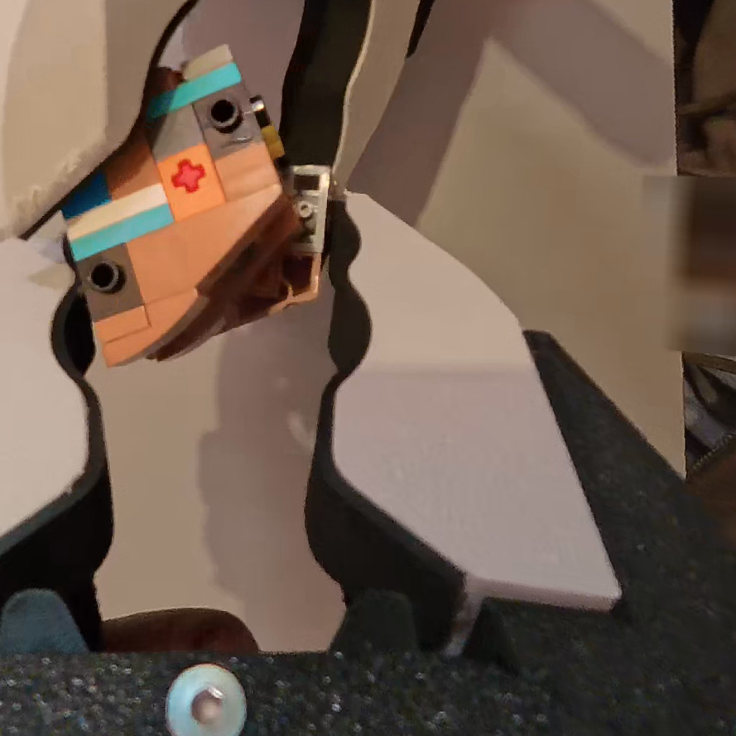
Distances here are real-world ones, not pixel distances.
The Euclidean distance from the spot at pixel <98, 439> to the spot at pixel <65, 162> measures 3.6 centimeters.
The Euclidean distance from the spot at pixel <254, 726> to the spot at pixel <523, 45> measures 26.5 centimeters.
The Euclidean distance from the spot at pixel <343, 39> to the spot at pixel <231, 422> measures 17.2 centimeters.
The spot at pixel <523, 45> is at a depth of 26.1 centimeters.
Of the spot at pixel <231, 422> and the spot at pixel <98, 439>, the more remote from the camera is the spot at pixel <231, 422>.
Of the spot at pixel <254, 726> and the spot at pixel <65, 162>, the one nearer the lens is the spot at pixel <254, 726>.
